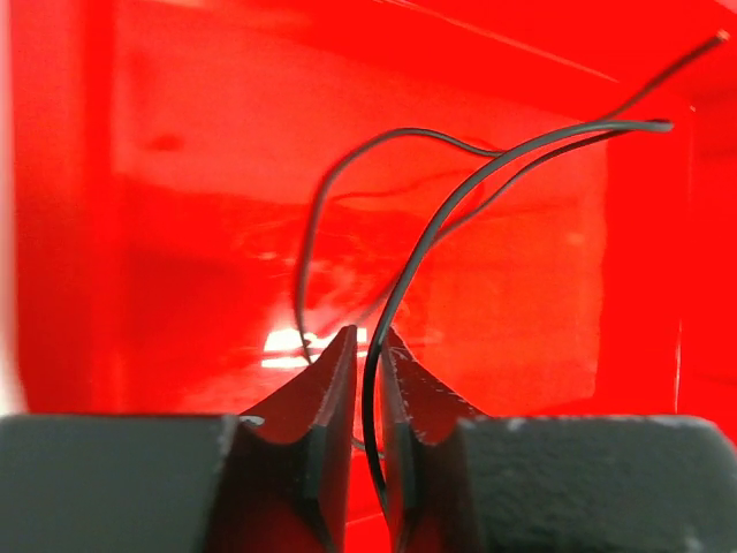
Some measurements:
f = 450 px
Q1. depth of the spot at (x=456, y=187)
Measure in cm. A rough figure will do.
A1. 25 centimeters

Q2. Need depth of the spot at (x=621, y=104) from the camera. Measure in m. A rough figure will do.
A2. 0.31 meters

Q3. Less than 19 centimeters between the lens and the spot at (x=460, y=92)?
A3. no

